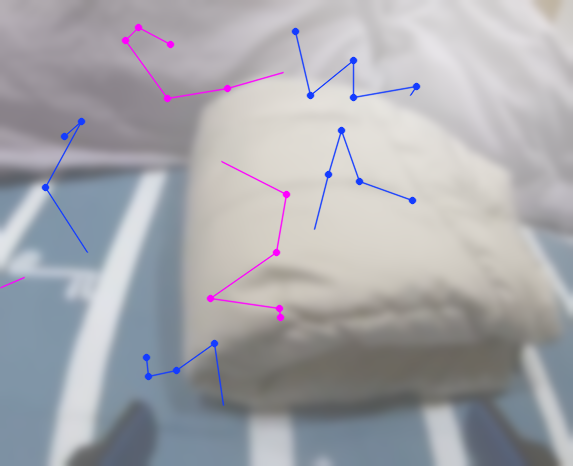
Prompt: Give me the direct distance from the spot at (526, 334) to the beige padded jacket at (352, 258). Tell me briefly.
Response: Straight line: 14.8cm.

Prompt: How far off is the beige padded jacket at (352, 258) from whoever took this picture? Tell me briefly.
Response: 20.1cm.

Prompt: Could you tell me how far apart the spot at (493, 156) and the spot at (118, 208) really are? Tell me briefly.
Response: It's about 47.0cm.

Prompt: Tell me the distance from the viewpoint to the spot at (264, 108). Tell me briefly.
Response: Depth: 31.6cm.

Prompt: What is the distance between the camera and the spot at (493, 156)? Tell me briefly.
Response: About 47.6cm from the camera.

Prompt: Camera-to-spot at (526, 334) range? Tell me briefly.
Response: Roughly 23.2cm.

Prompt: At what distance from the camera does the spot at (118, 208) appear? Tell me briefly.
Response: About 38.4cm from the camera.

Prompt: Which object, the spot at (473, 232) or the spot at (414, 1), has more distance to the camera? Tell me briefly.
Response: The spot at (414, 1) is further.

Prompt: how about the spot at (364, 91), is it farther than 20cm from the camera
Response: yes

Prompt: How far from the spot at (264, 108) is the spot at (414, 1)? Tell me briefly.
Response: It comes to 29.8cm.

